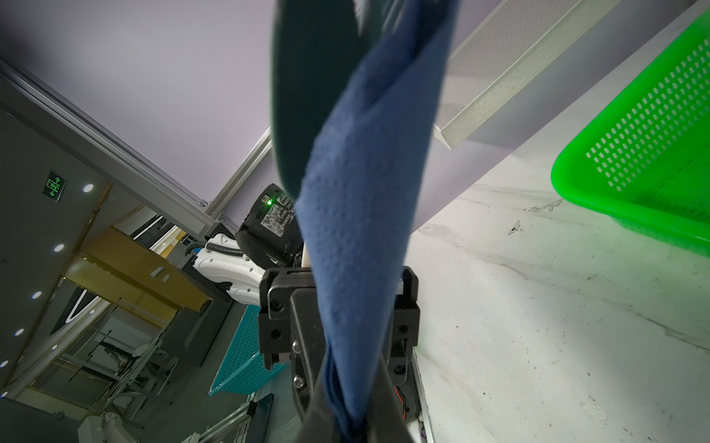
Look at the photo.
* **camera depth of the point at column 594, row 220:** 335 millimeters
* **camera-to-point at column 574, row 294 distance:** 301 millimeters
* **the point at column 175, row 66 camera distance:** 514 millimeters
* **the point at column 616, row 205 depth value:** 233 millimeters
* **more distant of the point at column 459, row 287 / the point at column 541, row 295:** The point at column 459, row 287
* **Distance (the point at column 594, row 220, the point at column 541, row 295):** 122 millimeters
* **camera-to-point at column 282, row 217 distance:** 227 millimeters
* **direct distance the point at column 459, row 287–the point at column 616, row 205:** 241 millimeters
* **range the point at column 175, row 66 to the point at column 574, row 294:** 767 millimeters
